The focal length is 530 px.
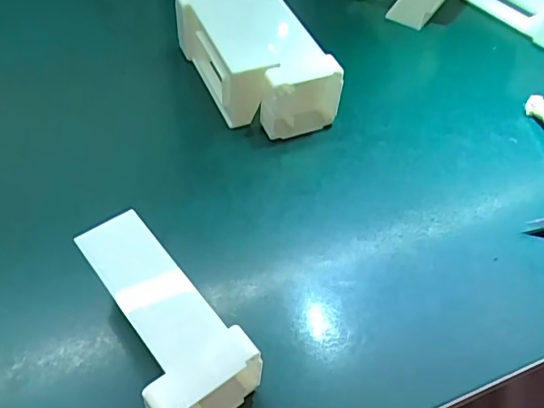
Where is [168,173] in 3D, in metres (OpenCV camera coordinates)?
(-0.162, -0.047, 0.826)

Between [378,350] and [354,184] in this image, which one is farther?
[354,184]

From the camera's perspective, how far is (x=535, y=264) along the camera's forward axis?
341 mm

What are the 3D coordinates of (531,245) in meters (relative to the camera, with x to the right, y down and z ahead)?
(0.170, 0.027, 0.349)

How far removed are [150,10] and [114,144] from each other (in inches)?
10.22

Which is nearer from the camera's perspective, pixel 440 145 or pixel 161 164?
pixel 440 145

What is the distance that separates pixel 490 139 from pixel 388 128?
8.0 centimetres

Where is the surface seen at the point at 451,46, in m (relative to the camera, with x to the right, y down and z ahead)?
(0.162, -0.142, 0.491)

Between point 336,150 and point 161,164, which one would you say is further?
point 161,164

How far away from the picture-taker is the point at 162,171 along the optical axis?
82.5 cm

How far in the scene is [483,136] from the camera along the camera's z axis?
1.356 ft

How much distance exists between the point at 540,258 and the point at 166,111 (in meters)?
0.522

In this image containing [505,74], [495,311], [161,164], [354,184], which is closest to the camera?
[495,311]

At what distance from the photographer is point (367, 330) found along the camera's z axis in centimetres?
30.4

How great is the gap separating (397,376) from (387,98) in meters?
0.230

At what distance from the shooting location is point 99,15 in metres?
0.613

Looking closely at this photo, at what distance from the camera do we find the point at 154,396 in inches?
8.64

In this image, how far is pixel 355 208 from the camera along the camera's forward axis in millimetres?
355

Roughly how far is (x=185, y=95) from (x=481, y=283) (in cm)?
48.1

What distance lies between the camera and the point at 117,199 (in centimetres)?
85.5

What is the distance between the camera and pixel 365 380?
285 mm

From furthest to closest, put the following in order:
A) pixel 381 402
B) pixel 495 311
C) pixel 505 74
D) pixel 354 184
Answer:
pixel 505 74
pixel 354 184
pixel 495 311
pixel 381 402

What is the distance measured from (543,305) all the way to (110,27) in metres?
0.535
